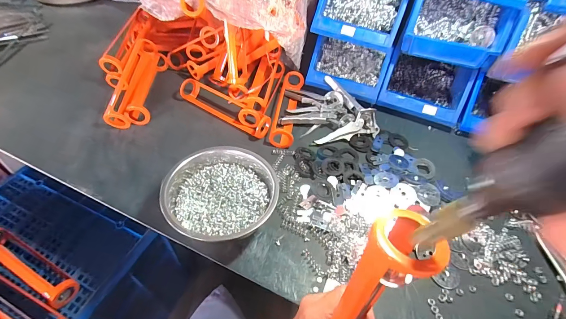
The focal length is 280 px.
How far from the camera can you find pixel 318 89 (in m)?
0.771

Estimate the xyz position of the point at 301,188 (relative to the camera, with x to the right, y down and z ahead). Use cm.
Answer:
(3.6, 5.6, 55.9)

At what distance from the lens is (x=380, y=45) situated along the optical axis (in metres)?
0.648

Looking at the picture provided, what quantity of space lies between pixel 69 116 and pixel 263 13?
1.648ft

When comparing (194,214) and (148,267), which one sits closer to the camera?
(194,214)

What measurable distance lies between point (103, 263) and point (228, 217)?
40.6 centimetres

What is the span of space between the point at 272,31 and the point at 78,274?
2.241 feet

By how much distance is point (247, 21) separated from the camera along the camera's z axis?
0.640 m

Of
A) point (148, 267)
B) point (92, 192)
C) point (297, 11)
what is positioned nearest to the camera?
point (92, 192)

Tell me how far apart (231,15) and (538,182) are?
64.6 cm

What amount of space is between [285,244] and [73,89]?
2.117 feet

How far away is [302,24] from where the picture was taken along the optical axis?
673mm

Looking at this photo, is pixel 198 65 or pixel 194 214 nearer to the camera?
pixel 194 214

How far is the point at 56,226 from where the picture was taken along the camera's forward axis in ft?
2.225

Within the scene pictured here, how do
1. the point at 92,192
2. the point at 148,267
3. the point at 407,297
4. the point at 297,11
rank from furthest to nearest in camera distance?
the point at 148,267 → the point at 297,11 → the point at 92,192 → the point at 407,297

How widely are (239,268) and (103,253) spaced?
0.418m

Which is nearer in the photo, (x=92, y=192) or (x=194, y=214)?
(x=194, y=214)

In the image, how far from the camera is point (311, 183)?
0.567 m

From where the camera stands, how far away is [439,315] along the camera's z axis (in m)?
0.422

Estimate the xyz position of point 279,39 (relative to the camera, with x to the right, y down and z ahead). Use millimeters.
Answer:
(-9, -282, 666)

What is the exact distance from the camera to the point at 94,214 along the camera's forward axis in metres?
0.703

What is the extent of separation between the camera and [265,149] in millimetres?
630

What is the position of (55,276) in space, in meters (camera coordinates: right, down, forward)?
(-0.495, 0.253, 0.614)
